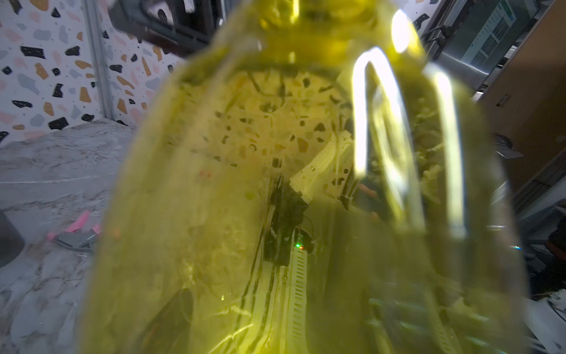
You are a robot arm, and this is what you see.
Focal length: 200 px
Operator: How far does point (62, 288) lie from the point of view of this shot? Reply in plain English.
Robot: Point (62, 288) lies at roughly 0.327 m from the camera.
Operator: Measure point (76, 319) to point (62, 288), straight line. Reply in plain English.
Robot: Point (76, 319) and point (62, 288) are 0.062 m apart.
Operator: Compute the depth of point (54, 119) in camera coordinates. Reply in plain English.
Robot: Seen from the camera, point (54, 119) lies at a depth of 0.634 m.
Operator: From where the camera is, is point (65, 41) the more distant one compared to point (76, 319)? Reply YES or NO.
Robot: YES
